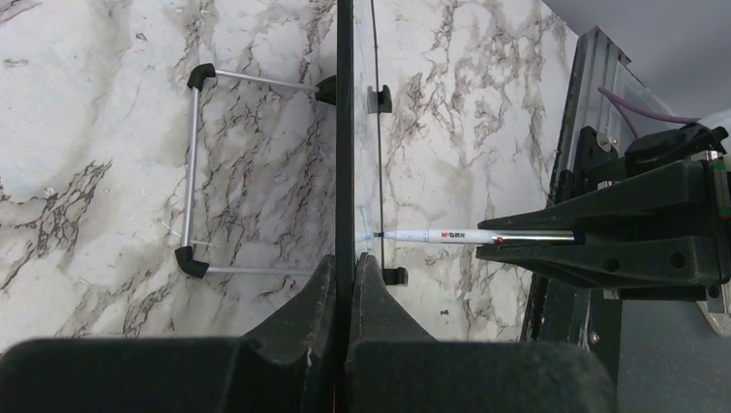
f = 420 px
**how far is the surface at (634, 149) from the surface at (332, 306) in real life**
Close to 47.8 centimeters.

**Tell me the distance from the camera to the surface at (531, 175).**
I'd estimate 48.8 centimeters.

**Which is nearer in depth, the surface at (179, 103) or the surface at (332, 306)?**
That's the surface at (332, 306).

